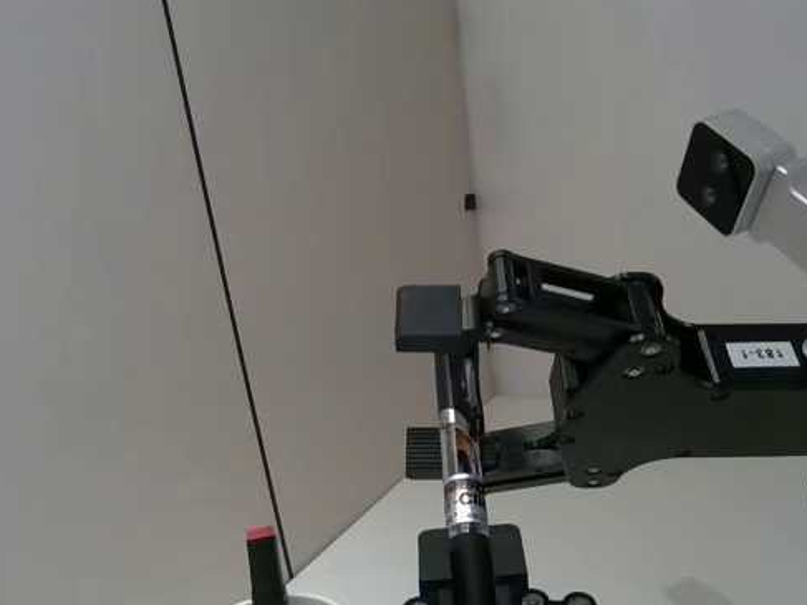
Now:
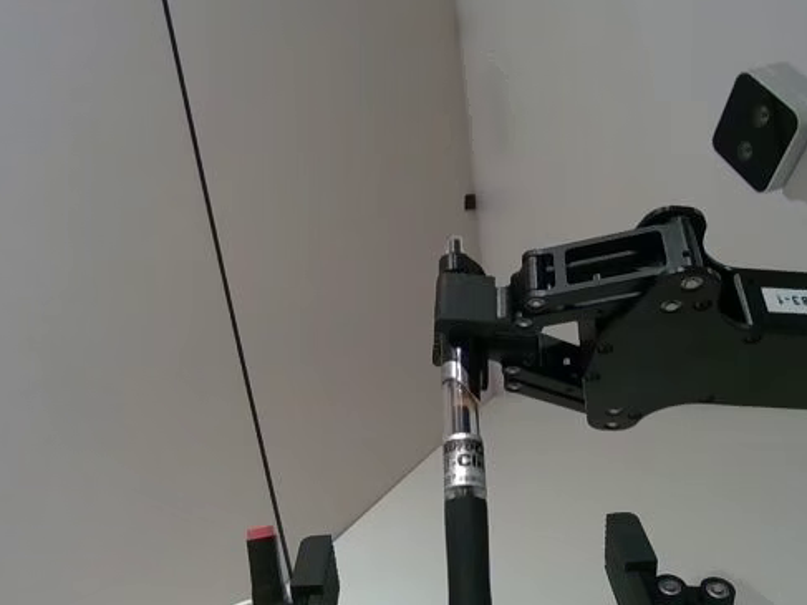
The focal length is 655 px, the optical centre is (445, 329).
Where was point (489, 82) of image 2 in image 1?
[489, 83]
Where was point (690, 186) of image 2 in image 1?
hidden
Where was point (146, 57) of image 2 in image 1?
[146, 59]
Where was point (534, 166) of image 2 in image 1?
[533, 167]
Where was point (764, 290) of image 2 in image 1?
moved
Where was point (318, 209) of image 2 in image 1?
[318, 211]
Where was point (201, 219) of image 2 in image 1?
[201, 221]
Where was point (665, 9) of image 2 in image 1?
[664, 11]
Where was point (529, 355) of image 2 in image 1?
moved
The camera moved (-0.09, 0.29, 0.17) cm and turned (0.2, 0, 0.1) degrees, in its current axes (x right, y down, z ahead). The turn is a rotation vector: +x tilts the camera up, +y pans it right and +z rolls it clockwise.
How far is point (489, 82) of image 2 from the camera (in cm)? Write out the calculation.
Same point in image 1: (489, 83)
Lens distortion: small
Corrected for the turn = (489, 83) rotated by (-0.2, 0, -0.1) degrees = (489, 86)
Disparity in y = 86 - 82 = 4 px, too small to triangulate
Estimated depth ≈ 71.6 cm
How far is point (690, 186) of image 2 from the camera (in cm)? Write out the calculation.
Same point in image 1: hidden, so can't triangulate
Estimated depth ≈ 65.2 cm
